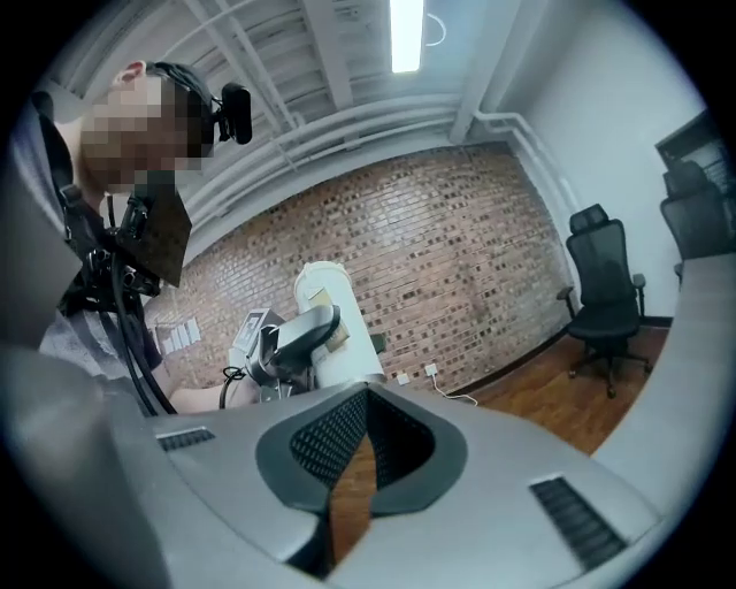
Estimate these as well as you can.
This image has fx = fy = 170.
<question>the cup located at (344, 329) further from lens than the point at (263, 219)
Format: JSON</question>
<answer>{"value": false}</answer>
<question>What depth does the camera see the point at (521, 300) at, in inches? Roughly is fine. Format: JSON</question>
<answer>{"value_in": 48}</answer>
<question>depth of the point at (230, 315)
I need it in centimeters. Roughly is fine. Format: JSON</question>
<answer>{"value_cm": 153}</answer>
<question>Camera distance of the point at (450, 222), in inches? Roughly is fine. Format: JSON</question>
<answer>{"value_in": 52}</answer>
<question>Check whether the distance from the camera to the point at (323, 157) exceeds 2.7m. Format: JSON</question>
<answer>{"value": false}</answer>
